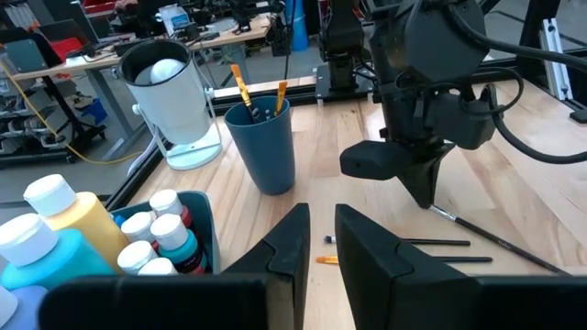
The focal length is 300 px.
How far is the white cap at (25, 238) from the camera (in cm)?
20.2
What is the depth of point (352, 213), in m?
0.10
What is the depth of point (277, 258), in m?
0.07
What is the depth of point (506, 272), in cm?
27.8
